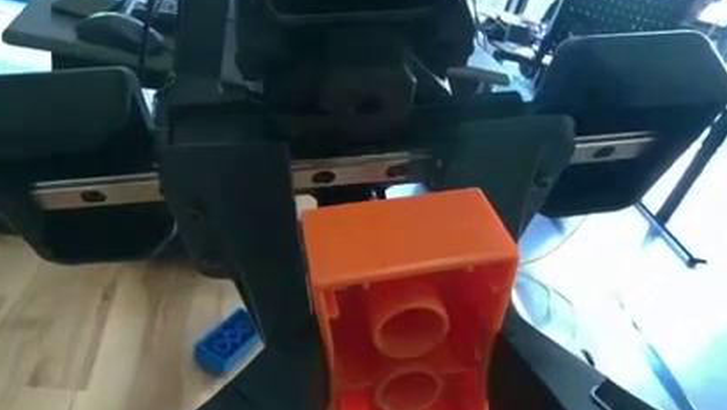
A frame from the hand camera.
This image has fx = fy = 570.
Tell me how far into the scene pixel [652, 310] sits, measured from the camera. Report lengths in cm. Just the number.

248.4

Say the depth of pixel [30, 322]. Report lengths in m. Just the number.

0.469

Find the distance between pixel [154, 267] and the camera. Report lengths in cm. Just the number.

56.6

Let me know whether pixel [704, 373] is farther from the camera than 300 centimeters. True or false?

false

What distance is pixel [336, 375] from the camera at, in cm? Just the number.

9.4

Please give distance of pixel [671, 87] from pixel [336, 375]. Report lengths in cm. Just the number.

13.6

